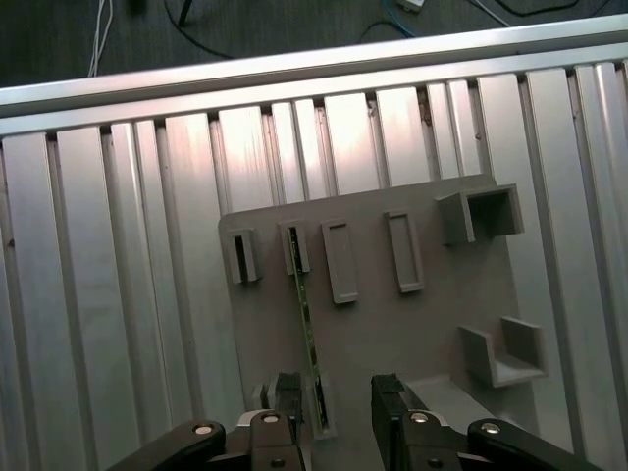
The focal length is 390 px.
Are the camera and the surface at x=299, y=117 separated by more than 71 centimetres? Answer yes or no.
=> no
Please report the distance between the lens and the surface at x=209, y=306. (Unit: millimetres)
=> 282 millimetres
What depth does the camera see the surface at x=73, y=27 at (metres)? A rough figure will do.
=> 1.11 metres
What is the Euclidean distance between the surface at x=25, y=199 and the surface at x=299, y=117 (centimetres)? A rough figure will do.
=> 21 centimetres
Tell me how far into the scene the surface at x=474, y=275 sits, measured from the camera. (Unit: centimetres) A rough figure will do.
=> 28 centimetres
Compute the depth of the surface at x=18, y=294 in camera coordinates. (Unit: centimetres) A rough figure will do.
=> 28 centimetres
